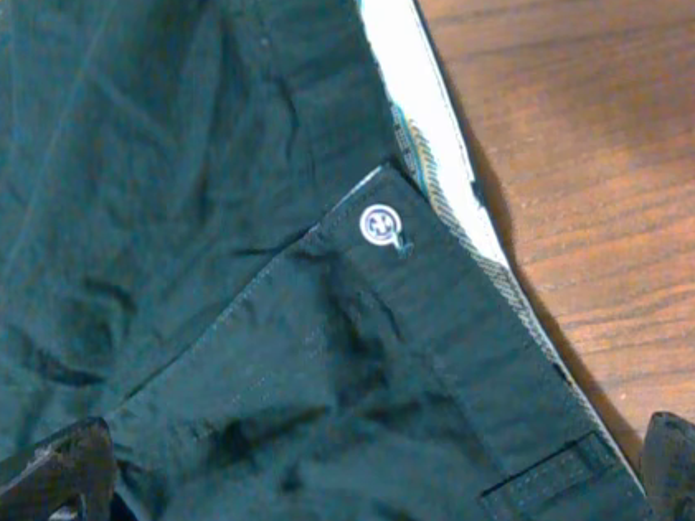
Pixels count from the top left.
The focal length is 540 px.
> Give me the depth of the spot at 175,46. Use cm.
It's roughly 26.5 cm from the lens.
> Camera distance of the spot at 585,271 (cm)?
Looks like 19.5 cm.
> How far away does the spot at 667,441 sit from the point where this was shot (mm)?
That's 82 mm.
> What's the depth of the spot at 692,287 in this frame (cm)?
Around 18.2 cm.
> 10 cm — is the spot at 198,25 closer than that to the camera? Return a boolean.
False
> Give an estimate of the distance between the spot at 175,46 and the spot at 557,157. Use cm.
My estimate is 18.7 cm.
